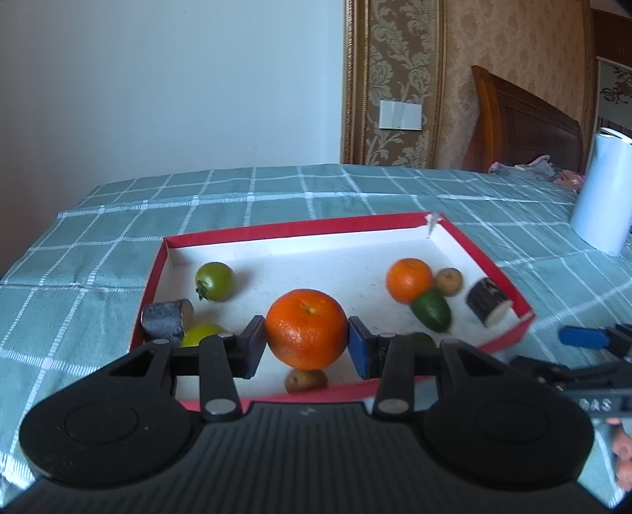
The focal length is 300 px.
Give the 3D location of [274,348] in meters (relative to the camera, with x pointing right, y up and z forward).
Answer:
(-0.016, -0.048, 0.137)

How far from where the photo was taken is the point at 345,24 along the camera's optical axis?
62.6cm

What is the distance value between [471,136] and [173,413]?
137.1 cm

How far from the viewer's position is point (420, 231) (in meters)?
0.349

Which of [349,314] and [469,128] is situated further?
[469,128]

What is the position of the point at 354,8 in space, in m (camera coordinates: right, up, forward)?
(0.131, 0.661, 0.597)

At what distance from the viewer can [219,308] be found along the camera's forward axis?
0.244 meters

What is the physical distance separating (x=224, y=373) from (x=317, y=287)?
200mm

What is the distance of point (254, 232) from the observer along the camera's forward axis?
304mm

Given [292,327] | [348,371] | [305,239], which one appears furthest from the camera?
[305,239]

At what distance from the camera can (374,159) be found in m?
0.880

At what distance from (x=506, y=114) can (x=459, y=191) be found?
33.62 inches

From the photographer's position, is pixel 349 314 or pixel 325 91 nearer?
pixel 349 314

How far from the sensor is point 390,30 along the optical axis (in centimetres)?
67.5

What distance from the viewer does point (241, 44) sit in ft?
2.067

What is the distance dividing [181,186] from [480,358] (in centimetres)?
54.7

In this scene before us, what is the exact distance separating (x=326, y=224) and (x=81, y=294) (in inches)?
11.20

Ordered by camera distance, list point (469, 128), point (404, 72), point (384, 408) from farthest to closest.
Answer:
point (469, 128)
point (404, 72)
point (384, 408)

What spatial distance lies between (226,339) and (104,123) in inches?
31.39

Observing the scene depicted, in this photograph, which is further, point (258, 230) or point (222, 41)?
point (222, 41)

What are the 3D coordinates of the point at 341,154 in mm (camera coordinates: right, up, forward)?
(100, 277, 824)

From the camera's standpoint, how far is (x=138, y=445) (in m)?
0.041

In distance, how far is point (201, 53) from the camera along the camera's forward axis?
1.990ft
